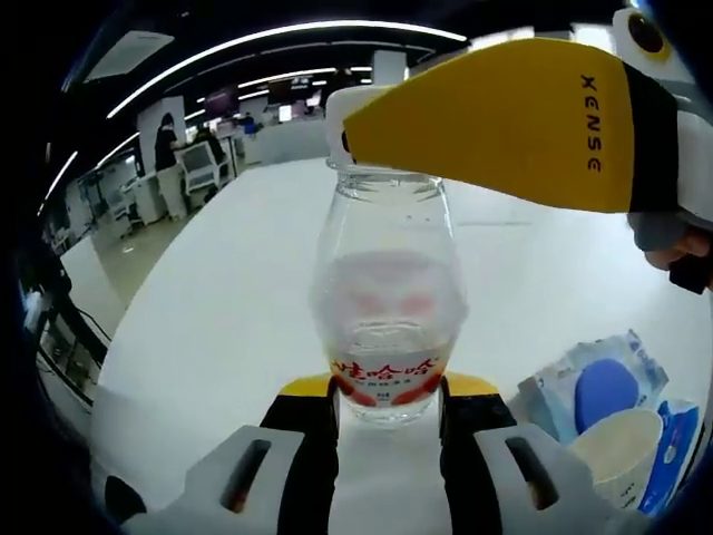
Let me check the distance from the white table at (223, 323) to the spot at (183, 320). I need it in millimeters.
Somewhere around 66 mm.
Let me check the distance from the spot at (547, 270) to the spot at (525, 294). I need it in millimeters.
Somewhere around 85 mm.
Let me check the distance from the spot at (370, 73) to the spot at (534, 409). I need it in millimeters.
Somewhere around 5965 mm.
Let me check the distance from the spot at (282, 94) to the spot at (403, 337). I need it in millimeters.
Somewhere around 3357 mm.
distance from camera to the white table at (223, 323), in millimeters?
I'd estimate 205 mm.
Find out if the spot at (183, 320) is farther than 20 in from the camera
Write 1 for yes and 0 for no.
0
